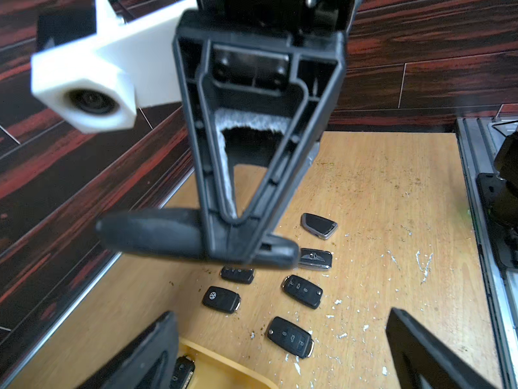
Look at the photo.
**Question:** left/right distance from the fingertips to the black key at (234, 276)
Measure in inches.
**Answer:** The sideways correction needed to align the end effector with the black key at (234, 276) is 3.3 inches to the left.

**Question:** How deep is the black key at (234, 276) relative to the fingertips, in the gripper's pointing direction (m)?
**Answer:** In the gripper's forward direction, the gap from the tips to the black key at (234, 276) measures 0.234 meters.

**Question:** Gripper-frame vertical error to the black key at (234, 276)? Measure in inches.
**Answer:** The TCP, moving up or down in gripper coordinates to center on the black key at (234, 276), needs to go 8.5 inches down.

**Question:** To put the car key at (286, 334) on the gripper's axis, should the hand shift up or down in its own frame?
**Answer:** In the tool frame, pointing straight at the car key at (286, 334) requires the gripper to move down.

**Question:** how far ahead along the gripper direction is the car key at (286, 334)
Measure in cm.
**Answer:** The along-axis distance from the fingertips to the car key at (286, 334) works out to 13.9 centimeters.

